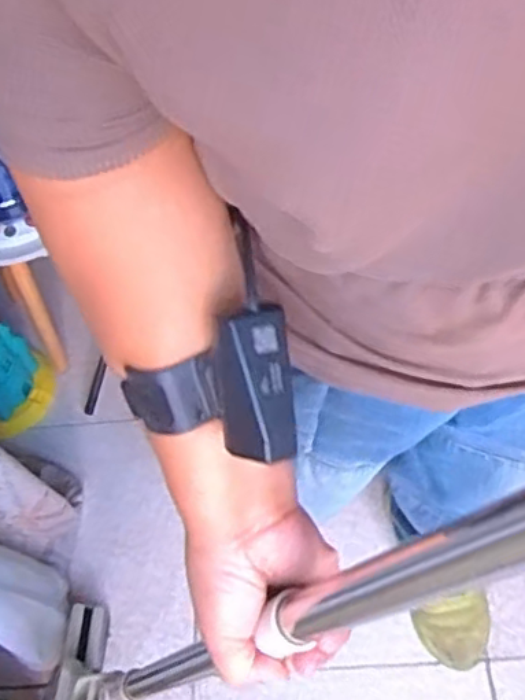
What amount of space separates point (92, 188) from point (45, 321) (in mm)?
1025

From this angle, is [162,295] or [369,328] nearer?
[162,295]

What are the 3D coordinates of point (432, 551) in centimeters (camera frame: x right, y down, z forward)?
(6.3, 7.5, 29.6)

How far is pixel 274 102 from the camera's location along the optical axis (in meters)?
0.220

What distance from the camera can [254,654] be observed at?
16.62 inches

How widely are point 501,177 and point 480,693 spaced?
0.980m

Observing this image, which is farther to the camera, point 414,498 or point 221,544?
point 414,498

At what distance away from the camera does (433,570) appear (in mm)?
296

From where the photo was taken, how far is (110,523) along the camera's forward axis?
120.2cm

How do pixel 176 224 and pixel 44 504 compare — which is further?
pixel 44 504

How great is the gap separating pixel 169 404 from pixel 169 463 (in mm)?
45

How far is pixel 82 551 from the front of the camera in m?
1.180

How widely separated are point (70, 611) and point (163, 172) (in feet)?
2.988

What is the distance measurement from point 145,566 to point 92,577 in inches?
3.14

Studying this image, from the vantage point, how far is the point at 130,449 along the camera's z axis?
4.153 ft

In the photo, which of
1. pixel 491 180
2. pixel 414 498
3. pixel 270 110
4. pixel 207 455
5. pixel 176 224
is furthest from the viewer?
pixel 414 498

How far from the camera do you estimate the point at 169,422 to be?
0.376 metres

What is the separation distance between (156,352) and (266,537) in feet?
0.389

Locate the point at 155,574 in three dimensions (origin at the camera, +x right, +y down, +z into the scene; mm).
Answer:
(-159, 330, 1160)

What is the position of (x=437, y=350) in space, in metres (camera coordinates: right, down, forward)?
(0.091, 0.000, 0.404)

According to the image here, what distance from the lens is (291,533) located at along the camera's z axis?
0.417m

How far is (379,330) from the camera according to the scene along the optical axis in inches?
16.05

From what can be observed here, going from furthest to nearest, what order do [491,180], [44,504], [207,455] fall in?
[44,504] → [207,455] → [491,180]
